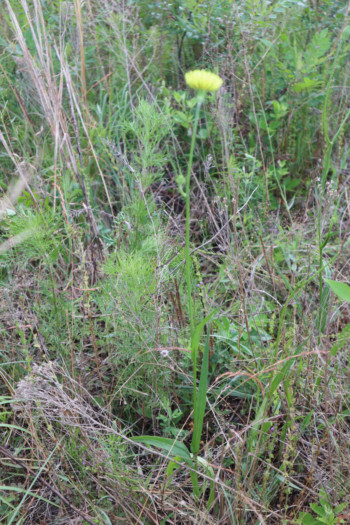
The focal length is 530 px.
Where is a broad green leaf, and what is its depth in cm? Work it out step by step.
Pixel: (201, 396)
Edges: (195, 453), (210, 320)
Size in pixels = sqrt((210 - 195)^2 + (453 - 320)^2) = 134 px
True size ≈ 15.5 cm
Distance = focal length * true size / size in pixels = 530 * 15.5 / 134 = 61.3 cm
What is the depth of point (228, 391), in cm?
76.4
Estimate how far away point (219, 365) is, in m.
0.815
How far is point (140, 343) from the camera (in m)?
0.731
